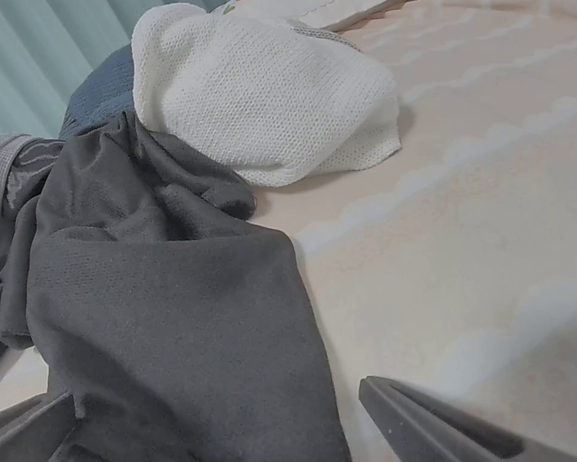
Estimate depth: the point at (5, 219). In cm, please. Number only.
18.4

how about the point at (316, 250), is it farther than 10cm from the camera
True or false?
True

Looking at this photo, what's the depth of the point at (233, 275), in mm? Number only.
115

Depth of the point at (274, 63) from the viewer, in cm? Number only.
14.7

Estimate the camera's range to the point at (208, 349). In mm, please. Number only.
95

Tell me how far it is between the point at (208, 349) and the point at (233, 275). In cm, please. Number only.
3.0

